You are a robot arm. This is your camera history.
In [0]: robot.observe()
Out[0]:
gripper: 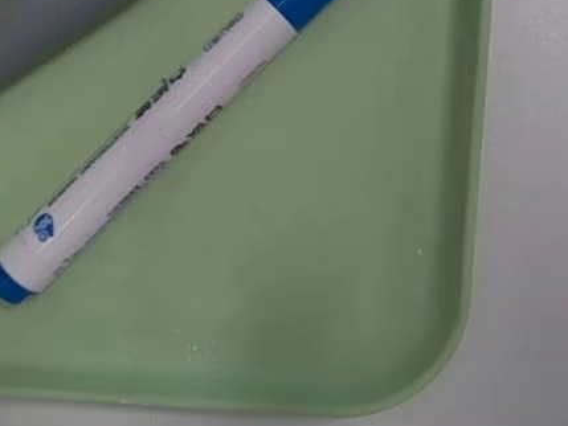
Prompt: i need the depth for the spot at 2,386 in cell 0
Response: 24.9 cm

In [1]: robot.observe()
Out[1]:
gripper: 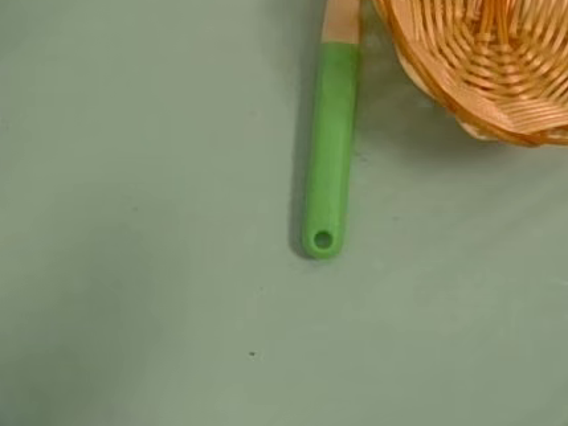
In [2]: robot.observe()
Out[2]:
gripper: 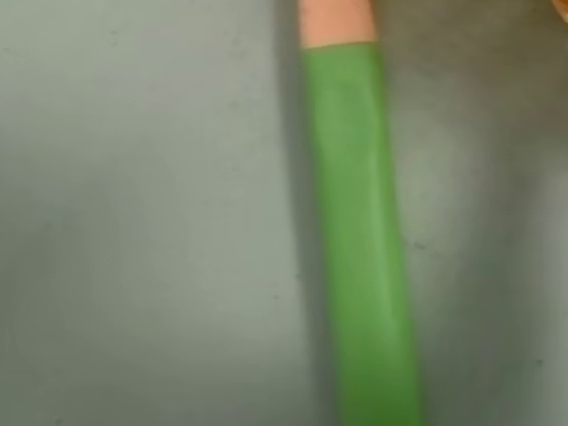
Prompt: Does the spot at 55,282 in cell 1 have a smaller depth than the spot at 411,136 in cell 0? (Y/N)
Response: N

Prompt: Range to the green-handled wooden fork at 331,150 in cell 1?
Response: 30.0 cm

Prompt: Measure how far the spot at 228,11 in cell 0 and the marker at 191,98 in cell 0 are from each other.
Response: 2.9 cm

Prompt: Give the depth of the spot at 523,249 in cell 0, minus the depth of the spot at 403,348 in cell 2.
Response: 10.0 cm

